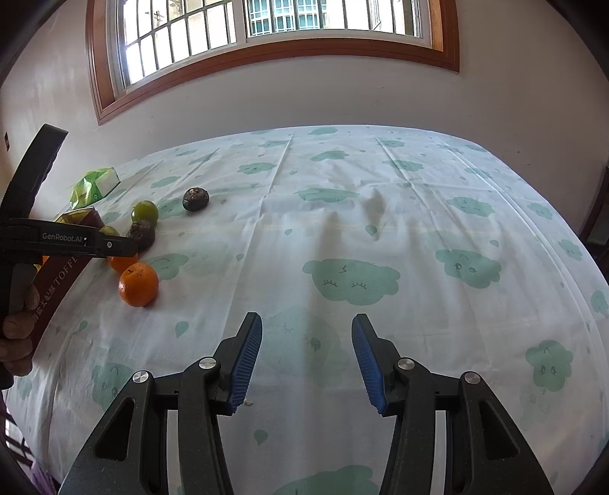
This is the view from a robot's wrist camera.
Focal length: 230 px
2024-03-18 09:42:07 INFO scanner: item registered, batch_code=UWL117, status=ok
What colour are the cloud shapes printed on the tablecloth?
The printed clouds are pale green.

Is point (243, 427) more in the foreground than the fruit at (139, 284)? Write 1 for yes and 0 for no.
1

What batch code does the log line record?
The batch code recorded is UWL117.

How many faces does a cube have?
A cube has six faces.

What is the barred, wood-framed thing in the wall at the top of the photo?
It is a window.

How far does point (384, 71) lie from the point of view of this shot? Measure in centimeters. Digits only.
55.9

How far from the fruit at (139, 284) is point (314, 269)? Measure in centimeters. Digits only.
14.2

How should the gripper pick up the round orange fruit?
Grip gently around its middle.

